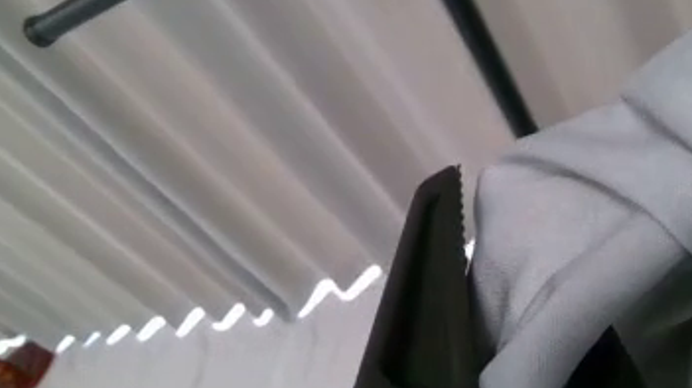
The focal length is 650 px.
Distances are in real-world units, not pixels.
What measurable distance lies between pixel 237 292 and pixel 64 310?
2.650 ft

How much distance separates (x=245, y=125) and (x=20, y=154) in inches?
26.77

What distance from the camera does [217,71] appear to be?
4.685ft

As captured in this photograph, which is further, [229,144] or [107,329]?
[107,329]

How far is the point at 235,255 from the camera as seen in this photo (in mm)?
1895

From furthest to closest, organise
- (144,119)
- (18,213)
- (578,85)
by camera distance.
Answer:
(18,213) > (144,119) > (578,85)

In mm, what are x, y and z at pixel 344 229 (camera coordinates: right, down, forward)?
(0, 95, 1708)

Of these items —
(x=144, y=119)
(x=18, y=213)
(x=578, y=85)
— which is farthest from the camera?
(x=18, y=213)

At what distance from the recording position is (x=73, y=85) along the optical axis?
5.075 feet

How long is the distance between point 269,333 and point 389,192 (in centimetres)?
72.1

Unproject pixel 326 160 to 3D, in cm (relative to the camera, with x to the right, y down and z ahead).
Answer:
(-4.3, -8.0, 155.2)

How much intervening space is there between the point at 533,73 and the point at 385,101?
0.324 meters

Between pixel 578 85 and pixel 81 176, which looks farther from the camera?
pixel 81 176

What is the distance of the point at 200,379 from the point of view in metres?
2.066

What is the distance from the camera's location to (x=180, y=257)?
1959mm

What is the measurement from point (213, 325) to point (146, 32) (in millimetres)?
1153

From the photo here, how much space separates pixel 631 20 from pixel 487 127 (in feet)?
1.206

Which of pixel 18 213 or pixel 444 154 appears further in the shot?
pixel 18 213

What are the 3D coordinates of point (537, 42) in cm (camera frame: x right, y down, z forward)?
(37.0, -29.3, 120.0)

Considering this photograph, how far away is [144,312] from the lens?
7.480ft

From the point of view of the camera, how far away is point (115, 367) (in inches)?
95.07

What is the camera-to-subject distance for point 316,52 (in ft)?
4.403

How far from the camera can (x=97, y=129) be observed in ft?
5.366
